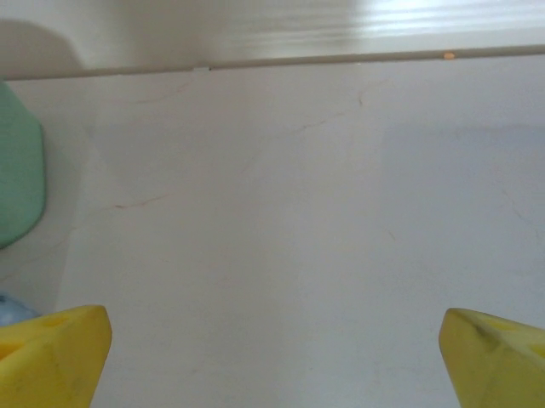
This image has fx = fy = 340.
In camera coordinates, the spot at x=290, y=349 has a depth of 20 centimetres.
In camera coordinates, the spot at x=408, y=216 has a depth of 24 centimetres.
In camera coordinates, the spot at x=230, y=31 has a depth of 44 centimetres.
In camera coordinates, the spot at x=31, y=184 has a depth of 30 centimetres.
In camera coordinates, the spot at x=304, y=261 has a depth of 23 centimetres.
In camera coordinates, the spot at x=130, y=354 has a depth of 21 centimetres.
